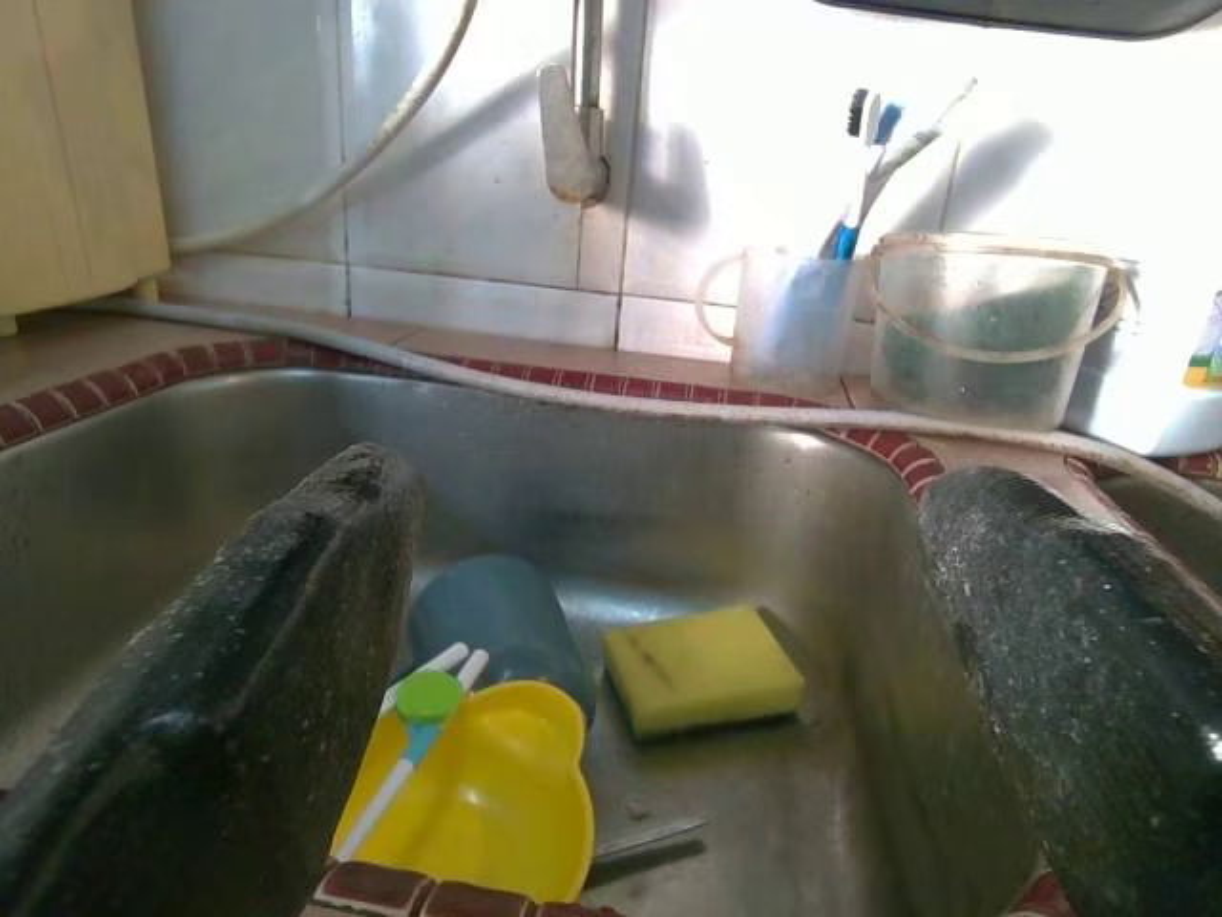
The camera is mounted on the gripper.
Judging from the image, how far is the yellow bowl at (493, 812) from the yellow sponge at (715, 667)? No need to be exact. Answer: 163 millimeters
